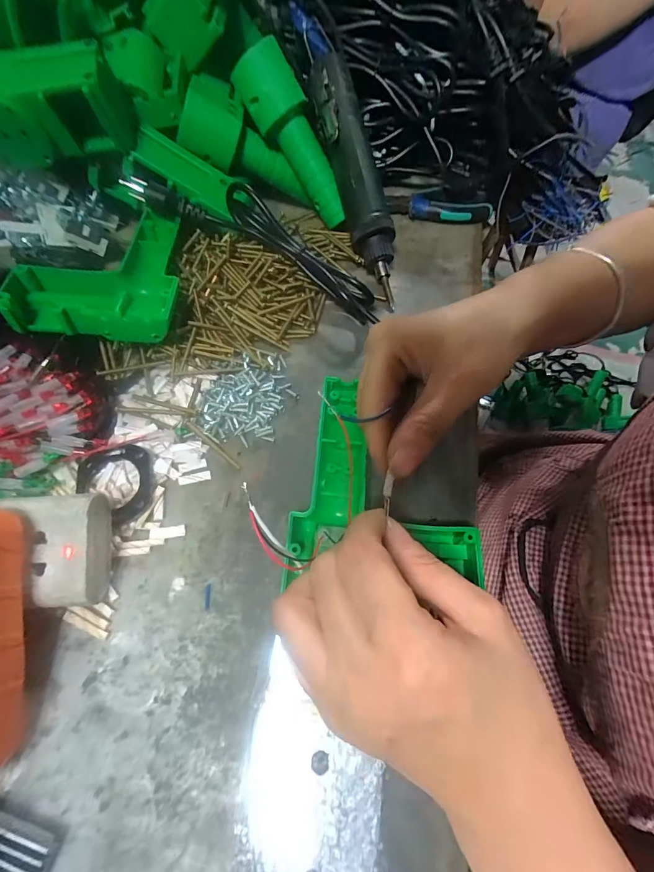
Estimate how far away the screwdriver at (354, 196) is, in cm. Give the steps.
Opposite edges: (319, 55), (392, 310)
Real size across the line of sight ≈ 25.3 cm
Apparent size = √((392 - 319)² + (310 - 55)²) = 265 px
Focal length ≈ 370 px
Depth = focal length × real size / apparent size = 370 × 25.3 / 265 = 35.3 cm
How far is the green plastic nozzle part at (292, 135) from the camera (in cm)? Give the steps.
Opposite edges: (247, 48), (340, 225)
Real size across the line of sight ≈ 19.3 cm
Apparent size = √((340 - 247)² + (225 - 48)²) = 200 px
Depth = focal length × real size / apparent size = 370 × 19.3 / 200 = 35.7 cm
